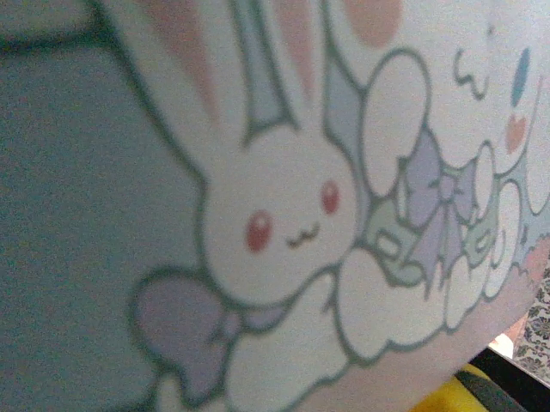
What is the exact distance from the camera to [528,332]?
1.576ft

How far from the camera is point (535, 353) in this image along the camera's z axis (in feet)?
1.53
